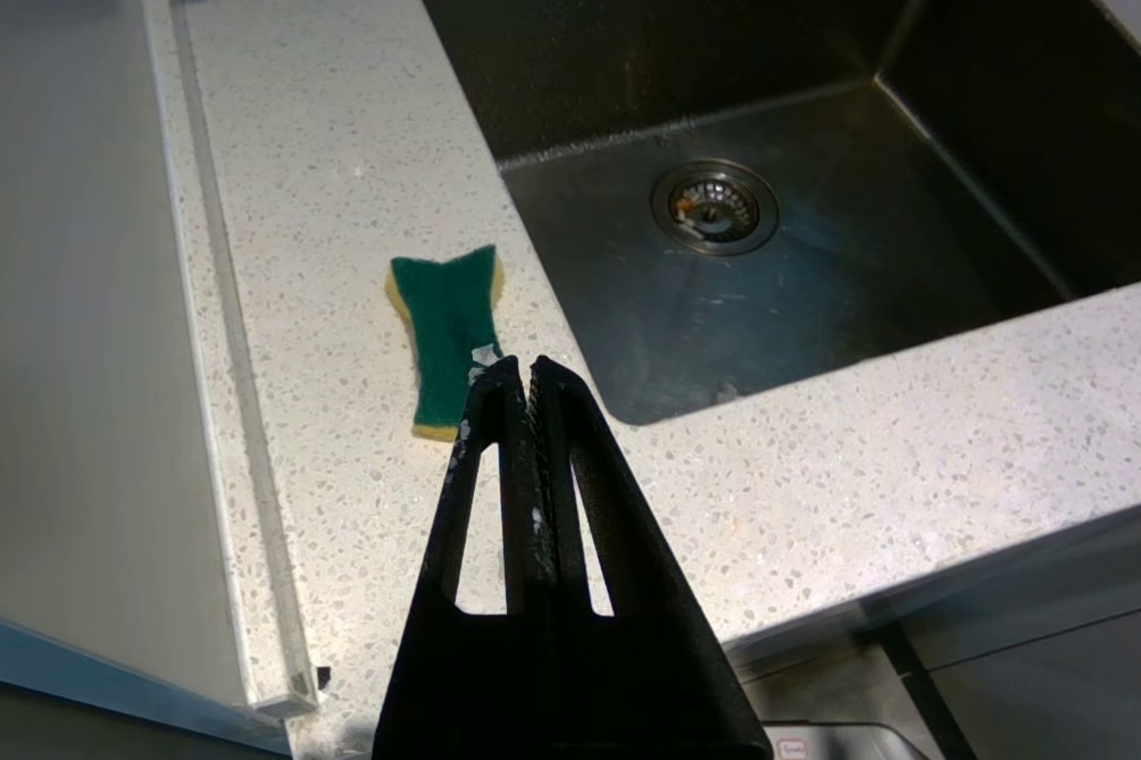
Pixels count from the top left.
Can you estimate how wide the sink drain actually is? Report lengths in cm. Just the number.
11.5
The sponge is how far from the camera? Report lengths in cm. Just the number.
36.0
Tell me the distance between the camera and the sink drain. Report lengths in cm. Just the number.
69.4
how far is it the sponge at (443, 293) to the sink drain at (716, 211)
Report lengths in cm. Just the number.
43.7
